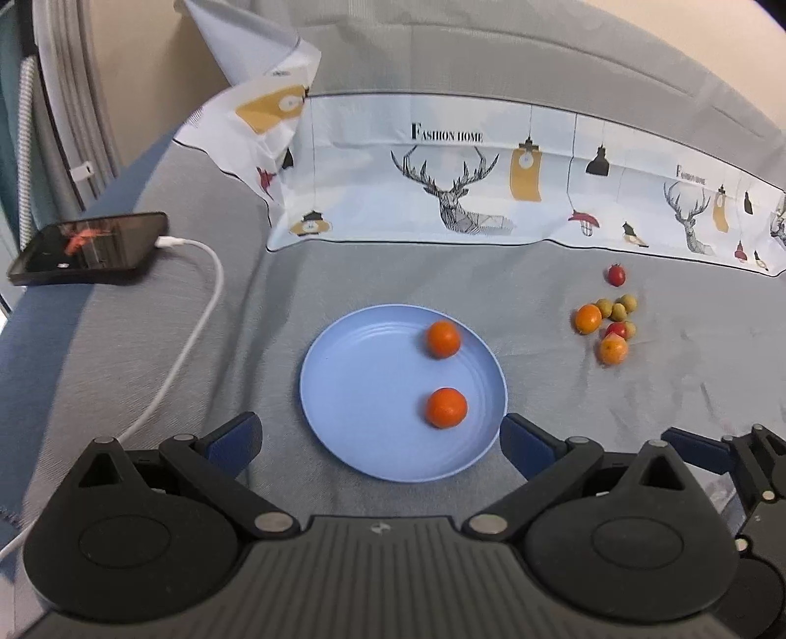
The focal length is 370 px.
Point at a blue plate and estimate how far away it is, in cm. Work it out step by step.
Position in the image: (369, 373)
Edges: (300, 393), (506, 393)
Span in pixels = 506 - 300 = 206 px
Physical span ~ 19.6 cm
Distance = focal length * physical span / span in pixels = 370 * 19.6 / 206 = 35.2 cm
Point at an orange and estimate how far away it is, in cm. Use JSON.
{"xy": [446, 407], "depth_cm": 31.8}
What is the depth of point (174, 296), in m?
0.233
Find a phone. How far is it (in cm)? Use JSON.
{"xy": [99, 249], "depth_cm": 21.6}
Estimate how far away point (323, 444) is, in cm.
28.8
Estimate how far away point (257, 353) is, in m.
0.364
